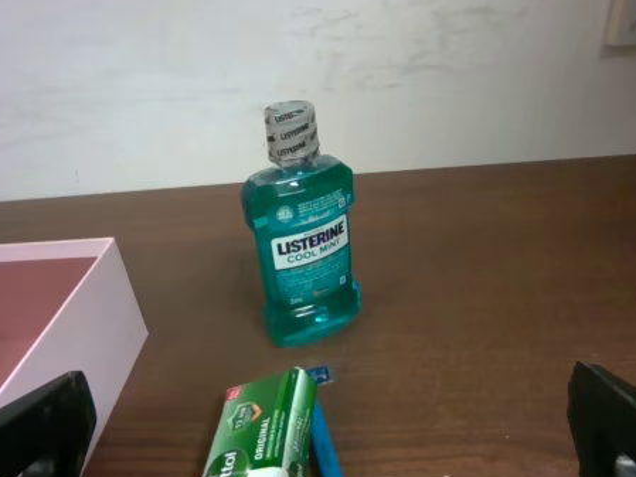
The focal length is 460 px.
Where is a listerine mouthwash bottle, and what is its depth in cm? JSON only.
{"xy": [296, 194], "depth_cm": 28.9}
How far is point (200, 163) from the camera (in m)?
0.624
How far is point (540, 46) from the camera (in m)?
0.542
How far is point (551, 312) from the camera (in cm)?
35.7
